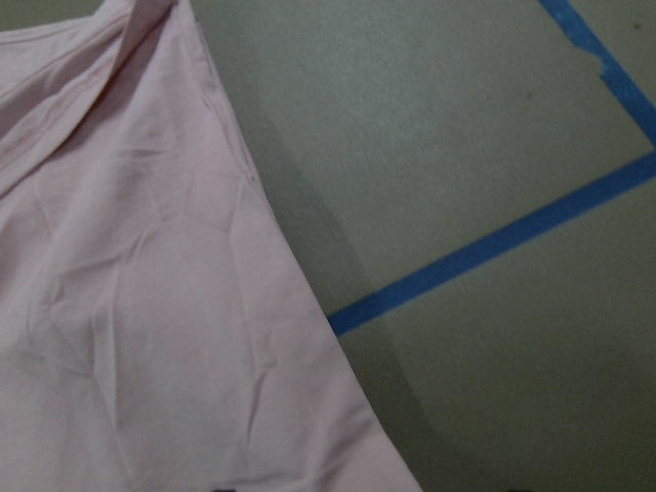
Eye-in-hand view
In this photo, of the point at (86, 188) and the point at (505, 313), the one closer to the camera is the point at (505, 313).
The direct distance between the point at (86, 188) and the point at (57, 460) works out to 12.9 centimetres.
Measured point to point, the point at (505, 313) and the point at (598, 81) are 11.0 centimetres apart.
The distance separating the point at (66, 32) and the point at (327, 243) is roughly 20.7 centimetres.
The image puts the point at (172, 25) at a depth of 25.6 centimetres.
The scene depth at the point at (57, 460) is 21.3 centimetres.
